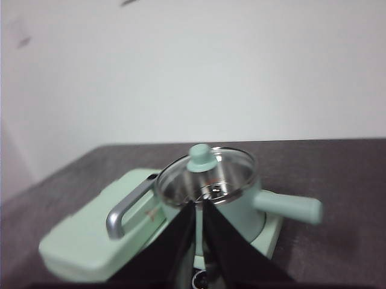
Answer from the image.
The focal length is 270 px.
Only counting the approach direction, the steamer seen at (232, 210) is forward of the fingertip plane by 19 centimeters.
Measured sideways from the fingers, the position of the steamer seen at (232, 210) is 4 centimeters right.
